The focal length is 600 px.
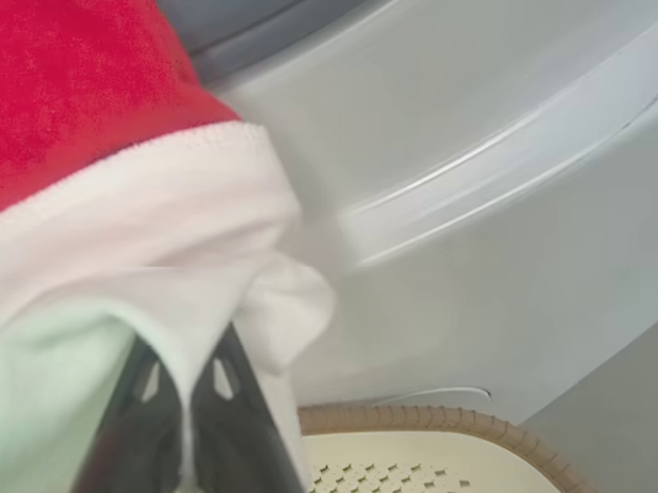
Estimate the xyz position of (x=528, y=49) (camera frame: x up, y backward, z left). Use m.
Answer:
(0.055, -0.186, -0.055)

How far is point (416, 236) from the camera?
0.733ft

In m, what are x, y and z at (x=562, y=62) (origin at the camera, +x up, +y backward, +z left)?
(0.052, -0.189, -0.064)

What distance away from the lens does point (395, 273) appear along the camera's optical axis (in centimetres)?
23.3

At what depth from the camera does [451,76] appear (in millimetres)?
188

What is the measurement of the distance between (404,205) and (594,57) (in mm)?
68

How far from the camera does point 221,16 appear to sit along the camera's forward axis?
0.499 feet

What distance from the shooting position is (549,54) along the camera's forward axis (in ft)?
0.62

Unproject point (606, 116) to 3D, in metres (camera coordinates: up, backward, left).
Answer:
(0.038, -0.201, -0.081)

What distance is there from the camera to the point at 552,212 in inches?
8.92

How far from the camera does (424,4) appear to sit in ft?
0.56

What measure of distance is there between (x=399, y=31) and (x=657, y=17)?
6.8cm

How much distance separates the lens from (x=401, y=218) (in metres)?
0.22

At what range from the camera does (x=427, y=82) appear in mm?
188
